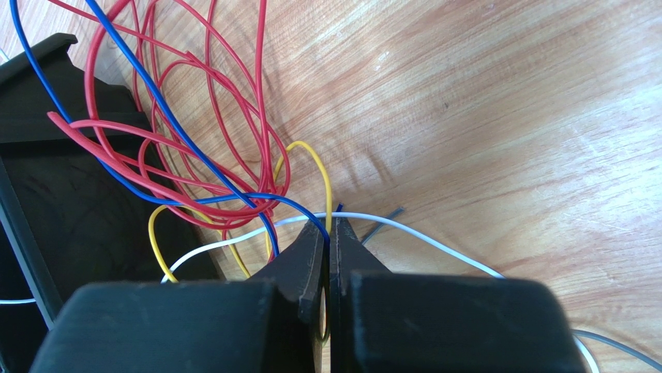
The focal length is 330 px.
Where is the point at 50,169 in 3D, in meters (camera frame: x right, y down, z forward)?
(-0.125, -0.007, 0.150)

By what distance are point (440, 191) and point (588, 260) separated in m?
0.05

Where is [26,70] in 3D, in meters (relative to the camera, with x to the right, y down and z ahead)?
(-0.143, -0.055, 0.157)

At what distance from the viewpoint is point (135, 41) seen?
191 millimetres

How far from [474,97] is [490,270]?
0.06 m

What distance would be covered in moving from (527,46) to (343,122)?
0.07 m

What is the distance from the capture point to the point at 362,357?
3.1 cm

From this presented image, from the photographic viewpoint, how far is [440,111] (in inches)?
4.72

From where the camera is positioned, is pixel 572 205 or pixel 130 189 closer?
pixel 572 205

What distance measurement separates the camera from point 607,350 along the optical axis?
11.1cm

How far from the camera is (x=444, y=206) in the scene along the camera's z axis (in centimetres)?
12.7

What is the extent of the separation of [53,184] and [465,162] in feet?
0.57

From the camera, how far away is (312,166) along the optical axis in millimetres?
153

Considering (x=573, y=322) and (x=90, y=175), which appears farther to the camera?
(x=90, y=175)

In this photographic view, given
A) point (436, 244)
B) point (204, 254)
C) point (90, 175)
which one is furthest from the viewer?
point (204, 254)

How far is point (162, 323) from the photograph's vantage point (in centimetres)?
3.2

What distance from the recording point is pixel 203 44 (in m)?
0.17

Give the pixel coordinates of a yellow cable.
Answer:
(327,183)
